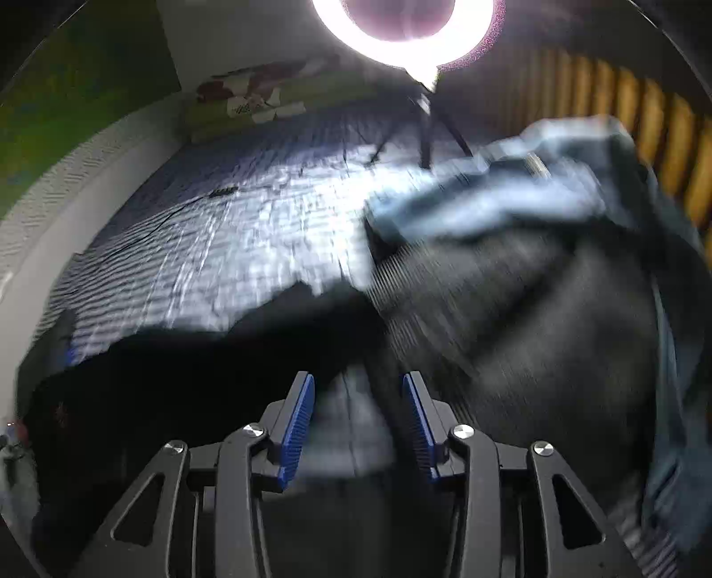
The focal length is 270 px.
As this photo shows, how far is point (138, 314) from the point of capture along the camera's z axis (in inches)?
12.26

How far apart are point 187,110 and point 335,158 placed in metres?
0.845

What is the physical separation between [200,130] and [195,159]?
7.69 inches

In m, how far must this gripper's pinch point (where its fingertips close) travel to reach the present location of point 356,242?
0.211

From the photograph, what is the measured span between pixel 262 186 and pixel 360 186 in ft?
0.632

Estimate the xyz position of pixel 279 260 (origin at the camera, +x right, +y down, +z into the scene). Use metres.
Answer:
(-0.091, -0.054, 0.314)

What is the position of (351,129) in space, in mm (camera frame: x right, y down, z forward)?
(-14, -441, 590)

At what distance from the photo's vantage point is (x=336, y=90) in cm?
75.9

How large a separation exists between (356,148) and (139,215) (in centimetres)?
61.8

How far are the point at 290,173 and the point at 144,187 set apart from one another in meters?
0.784

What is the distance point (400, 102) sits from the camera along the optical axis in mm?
740

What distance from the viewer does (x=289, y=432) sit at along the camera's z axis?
7.3cm

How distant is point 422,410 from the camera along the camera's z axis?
0.084 meters

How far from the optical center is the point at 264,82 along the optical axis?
71.3 cm

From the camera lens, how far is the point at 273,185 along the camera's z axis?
1.476 feet

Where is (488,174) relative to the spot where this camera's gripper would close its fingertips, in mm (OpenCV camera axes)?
(125, -163, 93)

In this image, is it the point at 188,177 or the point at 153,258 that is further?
the point at 188,177

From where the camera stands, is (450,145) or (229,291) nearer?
(229,291)

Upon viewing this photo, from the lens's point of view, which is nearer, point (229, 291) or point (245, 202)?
point (229, 291)

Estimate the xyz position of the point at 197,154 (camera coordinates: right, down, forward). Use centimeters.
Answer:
(-60.7, -57.7, 81.0)

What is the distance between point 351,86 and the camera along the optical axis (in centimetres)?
74.9

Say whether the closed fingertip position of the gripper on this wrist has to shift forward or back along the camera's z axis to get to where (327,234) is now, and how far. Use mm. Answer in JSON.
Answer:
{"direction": "forward", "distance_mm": 199}

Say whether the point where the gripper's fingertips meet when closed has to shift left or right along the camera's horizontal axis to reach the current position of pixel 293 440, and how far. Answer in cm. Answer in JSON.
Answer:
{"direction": "left", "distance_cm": 2.0}

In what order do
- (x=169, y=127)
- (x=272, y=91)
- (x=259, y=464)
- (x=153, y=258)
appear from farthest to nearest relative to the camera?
1. (x=169, y=127)
2. (x=272, y=91)
3. (x=153, y=258)
4. (x=259, y=464)

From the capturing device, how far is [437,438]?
0.225ft

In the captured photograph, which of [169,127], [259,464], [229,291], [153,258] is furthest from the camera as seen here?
[169,127]

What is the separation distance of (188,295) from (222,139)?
904 mm
